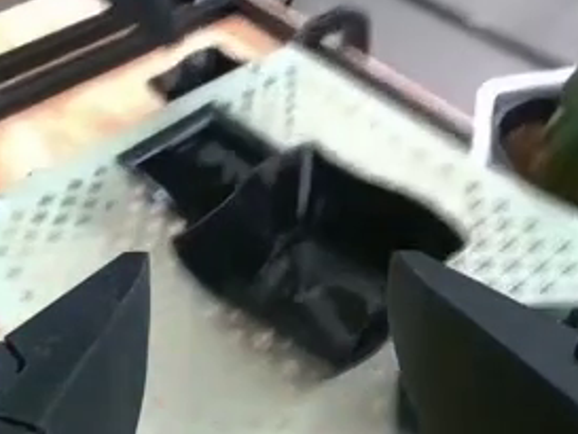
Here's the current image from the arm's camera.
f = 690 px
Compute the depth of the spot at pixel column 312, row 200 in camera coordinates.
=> The scene depth at the spot at pixel column 312, row 200 is 29.9cm.
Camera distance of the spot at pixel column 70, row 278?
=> The distance from the camera to the spot at pixel column 70, row 278 is 29.8cm.
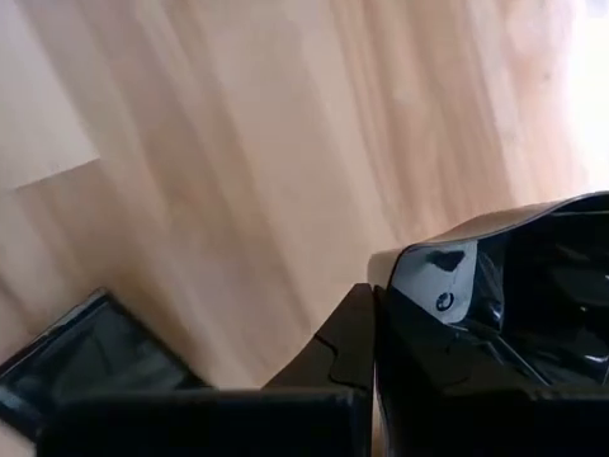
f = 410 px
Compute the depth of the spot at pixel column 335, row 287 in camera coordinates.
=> The scene depth at the spot at pixel column 335, row 287 is 18.4cm.
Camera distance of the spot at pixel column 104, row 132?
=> The distance from the camera to the spot at pixel column 104, row 132 is 15.4cm.
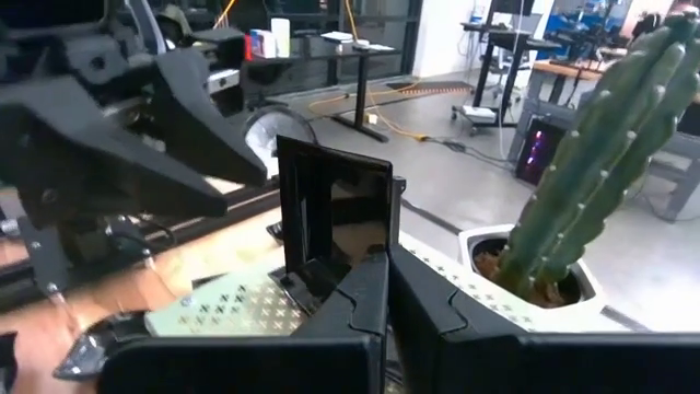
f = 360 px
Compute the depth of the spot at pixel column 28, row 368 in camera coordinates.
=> The scene depth at the spot at pixel column 28, row 368 is 36.4cm.
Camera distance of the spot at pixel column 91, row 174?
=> The distance from the camera to the spot at pixel column 91, row 174 is 13.4cm.
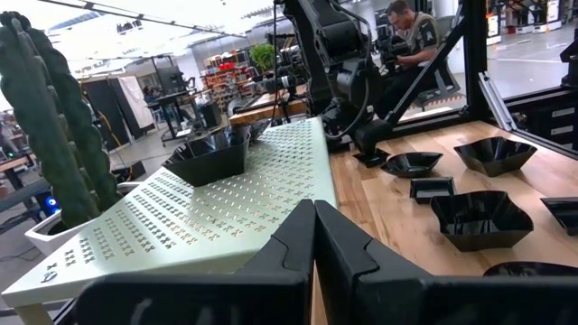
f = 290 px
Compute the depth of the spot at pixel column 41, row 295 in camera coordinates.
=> The scene depth at the spot at pixel column 41, row 295 is 20.9cm.
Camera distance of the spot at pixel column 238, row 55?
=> The distance from the camera to the spot at pixel column 238, row 55 is 487.4cm.
